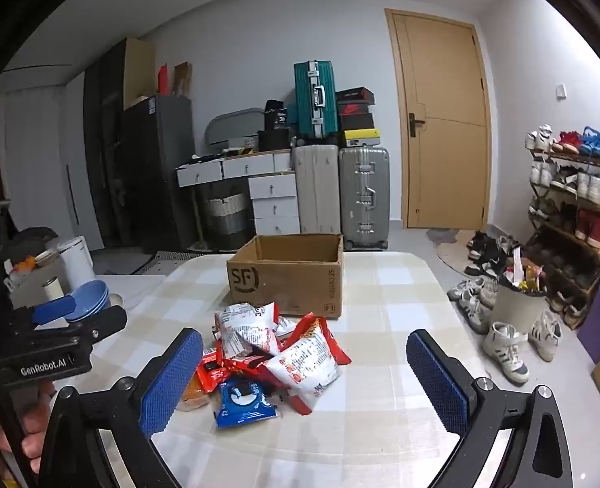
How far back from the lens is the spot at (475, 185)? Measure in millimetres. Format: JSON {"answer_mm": 2113}
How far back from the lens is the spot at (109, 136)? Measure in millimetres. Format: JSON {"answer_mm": 1888}
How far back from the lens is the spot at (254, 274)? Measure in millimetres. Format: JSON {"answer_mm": 424}
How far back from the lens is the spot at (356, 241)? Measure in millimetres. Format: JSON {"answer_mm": 1945}
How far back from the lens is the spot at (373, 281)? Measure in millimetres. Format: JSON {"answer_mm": 559}
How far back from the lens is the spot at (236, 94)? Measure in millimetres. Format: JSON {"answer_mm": 2050}
